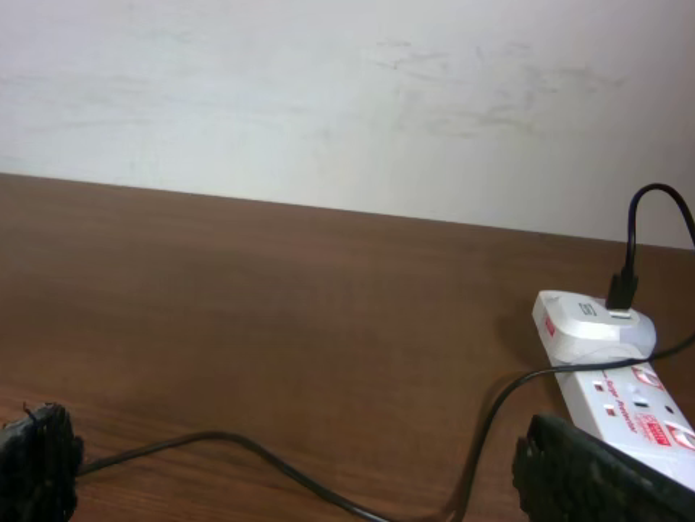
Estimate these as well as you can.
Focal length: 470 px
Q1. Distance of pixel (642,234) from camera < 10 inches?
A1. No

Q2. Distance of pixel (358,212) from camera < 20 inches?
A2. No

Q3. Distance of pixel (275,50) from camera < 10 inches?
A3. No

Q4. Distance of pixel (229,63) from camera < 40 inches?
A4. Yes

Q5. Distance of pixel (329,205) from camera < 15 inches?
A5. No

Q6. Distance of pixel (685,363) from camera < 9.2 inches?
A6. No

